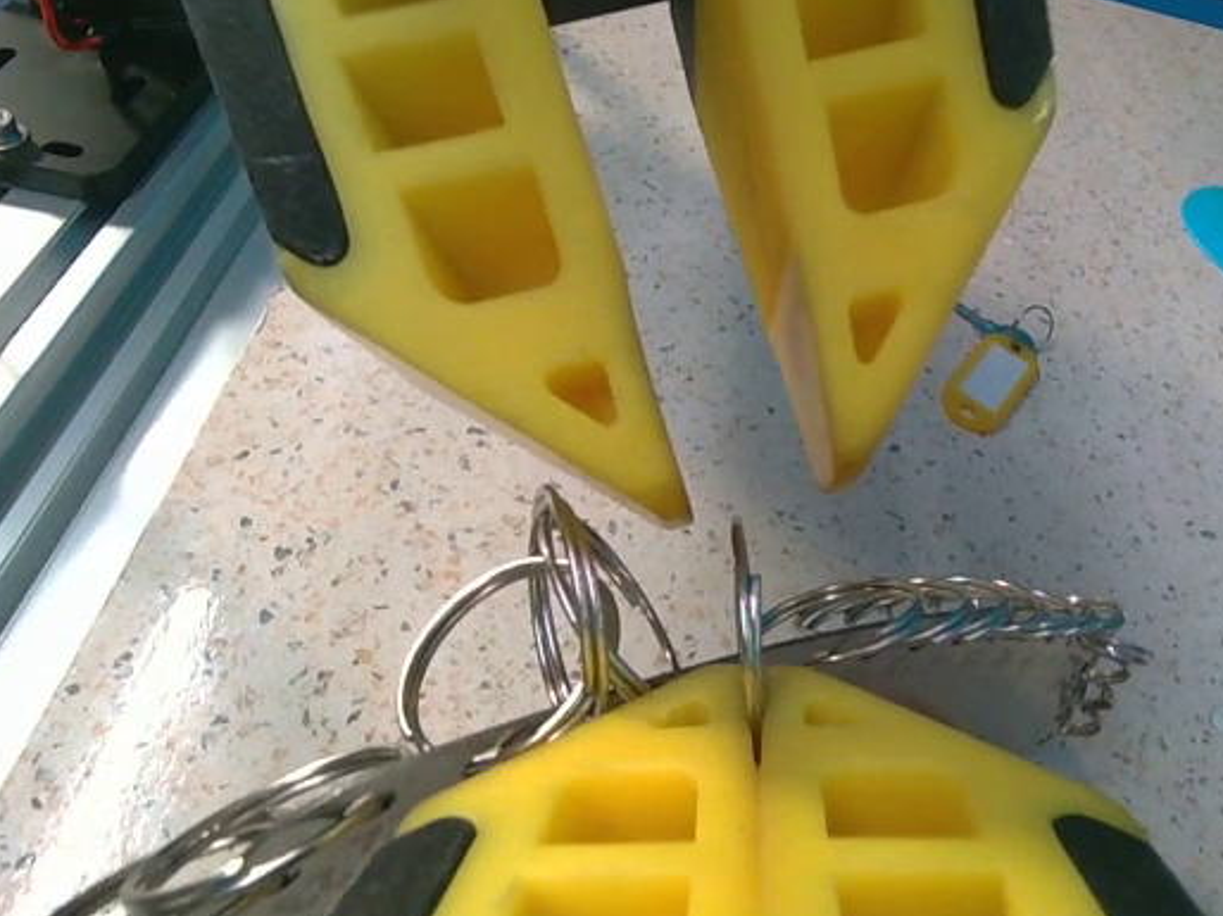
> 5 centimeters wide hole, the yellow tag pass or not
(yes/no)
yes
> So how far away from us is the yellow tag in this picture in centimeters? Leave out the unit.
31.5
